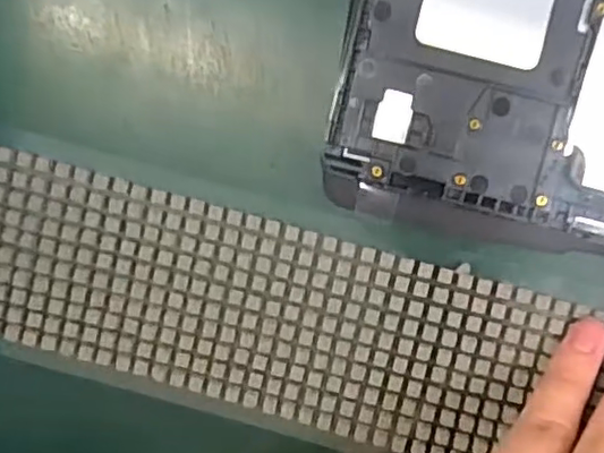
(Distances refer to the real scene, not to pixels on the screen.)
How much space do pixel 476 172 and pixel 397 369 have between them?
69 mm

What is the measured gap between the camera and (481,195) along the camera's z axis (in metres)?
0.17

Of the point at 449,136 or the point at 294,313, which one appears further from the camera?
the point at 294,313

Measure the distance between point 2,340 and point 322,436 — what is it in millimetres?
106

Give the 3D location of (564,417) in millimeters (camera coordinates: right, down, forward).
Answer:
(72, 52, 177)

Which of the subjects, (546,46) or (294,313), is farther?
(294,313)

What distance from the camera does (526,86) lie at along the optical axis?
16.8cm

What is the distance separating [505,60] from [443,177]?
0.03 metres

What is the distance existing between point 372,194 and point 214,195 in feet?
0.18

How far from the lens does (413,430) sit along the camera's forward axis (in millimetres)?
207

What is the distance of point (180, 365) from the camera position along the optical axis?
220mm

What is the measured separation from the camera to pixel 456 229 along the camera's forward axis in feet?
0.60

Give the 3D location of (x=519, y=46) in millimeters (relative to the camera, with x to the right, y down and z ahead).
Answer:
(56, -46, 168)

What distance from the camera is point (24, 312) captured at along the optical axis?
226 millimetres

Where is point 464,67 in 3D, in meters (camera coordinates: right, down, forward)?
(0.042, -0.041, 0.171)

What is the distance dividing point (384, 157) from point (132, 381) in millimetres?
111

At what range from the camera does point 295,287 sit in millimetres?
211

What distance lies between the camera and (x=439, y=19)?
0.17 meters

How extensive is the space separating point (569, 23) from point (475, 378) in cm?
10.6

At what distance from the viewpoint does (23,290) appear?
225mm

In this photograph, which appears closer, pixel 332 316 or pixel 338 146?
pixel 338 146
